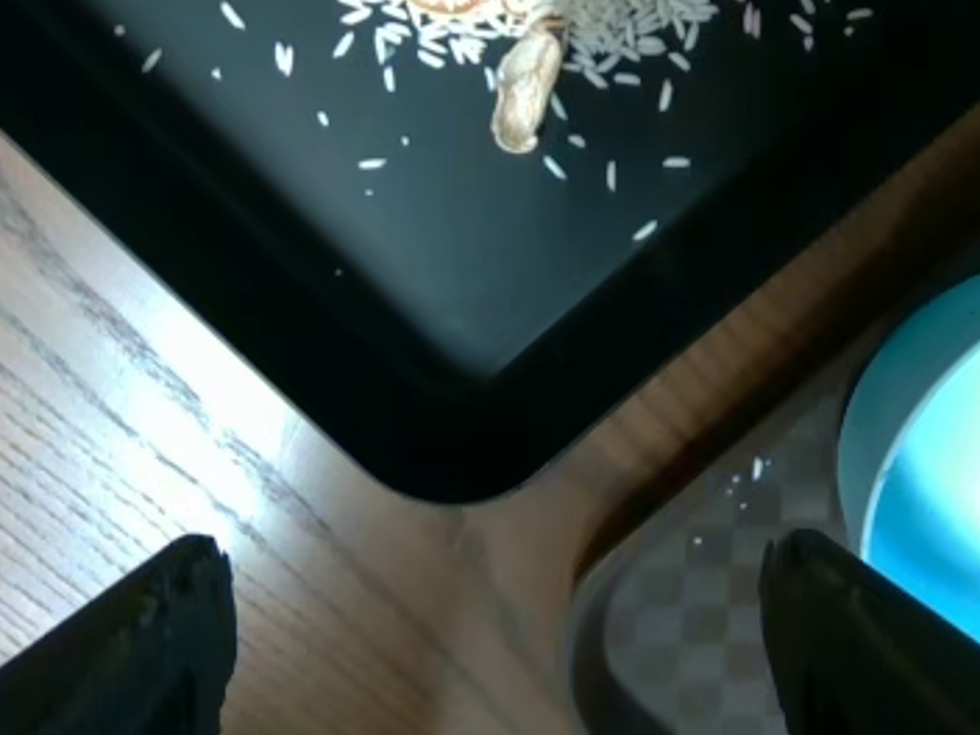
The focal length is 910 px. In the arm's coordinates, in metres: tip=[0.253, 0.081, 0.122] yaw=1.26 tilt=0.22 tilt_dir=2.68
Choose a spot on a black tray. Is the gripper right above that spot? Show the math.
Black tray: at (449, 304)
Spot straight below the gripper: (470, 269)
Offset right in the picture ≈ -0.005 m
Offset up in the picture ≈ -0.009 m
Picture right, in the arm's axes = (cos(yaw), sin(yaw)) = (cos(1.26), sin(1.26)) = (0.306, 0.952)
Picture up, in the arm's axes = (-sin(yaw), cos(yaw)) = (-0.952, 0.306)
Move = offset right × picture right + offset up × picture up = -0.005 × (0.306, 0.952) + (-0.009) × (-0.952, 0.306) = (0.007, -0.008) m
New position = tip + move = (0.253, 0.081) + (0.007, -0.008) = (0.260, 0.073) m
Length of the move = √(0.007² + (-0.008)²) = 0.011 m
Lined up (within 0.02 m)? 0.011 < 0.02, so yes
